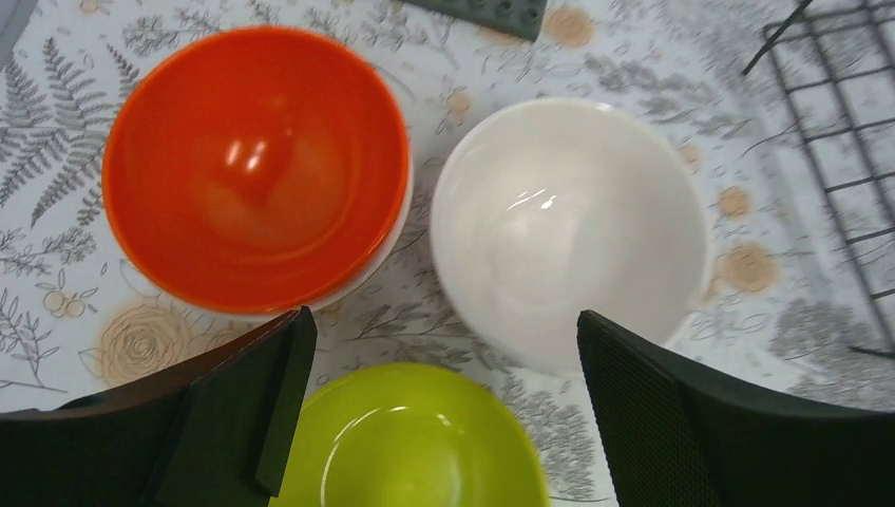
The width across the orange bowl located at (255, 163) works out to 11 centimetres.
Looking through the camera, the orange bowl located at (255, 163) is about 20 centimetres away.
